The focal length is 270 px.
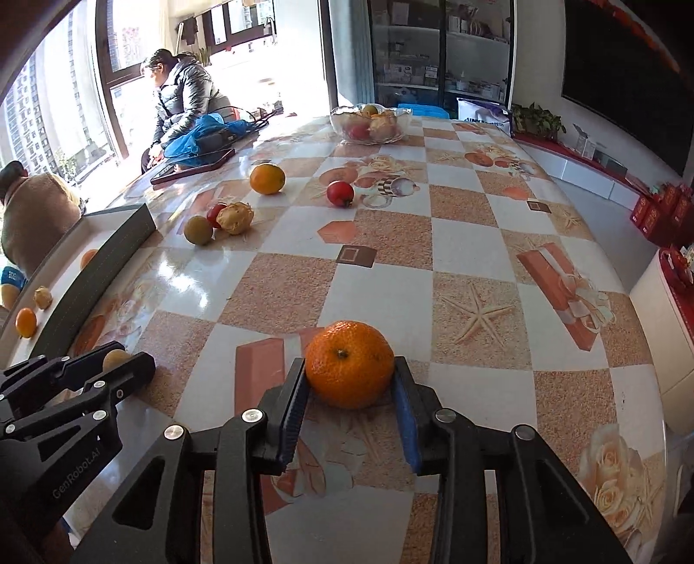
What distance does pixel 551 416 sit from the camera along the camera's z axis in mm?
100

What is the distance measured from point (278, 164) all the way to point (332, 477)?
13.43 inches

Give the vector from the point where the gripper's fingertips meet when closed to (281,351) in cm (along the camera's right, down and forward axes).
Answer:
(-3.8, -0.7, 0.9)

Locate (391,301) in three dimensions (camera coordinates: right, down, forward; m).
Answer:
(0.024, 0.003, 0.156)

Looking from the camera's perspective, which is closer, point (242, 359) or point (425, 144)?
point (242, 359)

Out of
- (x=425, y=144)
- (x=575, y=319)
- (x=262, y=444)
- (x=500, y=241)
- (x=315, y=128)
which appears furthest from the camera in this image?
(x=315, y=128)

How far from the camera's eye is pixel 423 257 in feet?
0.587

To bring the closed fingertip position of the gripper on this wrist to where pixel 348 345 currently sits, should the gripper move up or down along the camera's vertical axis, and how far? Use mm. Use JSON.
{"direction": "up", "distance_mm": 18}

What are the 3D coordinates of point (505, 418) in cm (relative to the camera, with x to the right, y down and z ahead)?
(7.6, 5.9, 10.5)

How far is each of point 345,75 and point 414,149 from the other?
4.142 ft

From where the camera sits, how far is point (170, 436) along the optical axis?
60 mm

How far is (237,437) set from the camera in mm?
65

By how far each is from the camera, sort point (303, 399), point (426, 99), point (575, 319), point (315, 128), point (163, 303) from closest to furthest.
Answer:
point (303, 399), point (575, 319), point (163, 303), point (315, 128), point (426, 99)

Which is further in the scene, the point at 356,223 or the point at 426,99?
the point at 426,99

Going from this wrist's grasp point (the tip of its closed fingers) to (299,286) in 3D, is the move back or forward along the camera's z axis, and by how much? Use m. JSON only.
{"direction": "forward", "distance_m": 0.038}

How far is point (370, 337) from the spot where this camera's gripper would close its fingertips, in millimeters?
31

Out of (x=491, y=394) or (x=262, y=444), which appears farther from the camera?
(x=491, y=394)

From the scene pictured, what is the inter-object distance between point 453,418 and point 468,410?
0.153ft

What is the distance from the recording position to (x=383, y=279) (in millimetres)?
168

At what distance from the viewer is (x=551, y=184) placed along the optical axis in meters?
0.251

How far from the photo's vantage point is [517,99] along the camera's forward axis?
1.234m

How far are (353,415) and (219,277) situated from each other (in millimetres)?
134

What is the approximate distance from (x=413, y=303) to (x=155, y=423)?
0.166 meters

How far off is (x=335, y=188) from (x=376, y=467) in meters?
0.204

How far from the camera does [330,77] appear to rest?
3.619 ft

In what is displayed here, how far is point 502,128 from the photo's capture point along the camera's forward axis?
116.3cm

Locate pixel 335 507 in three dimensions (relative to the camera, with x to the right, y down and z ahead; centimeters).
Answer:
(-0.6, 8.8, 8.7)
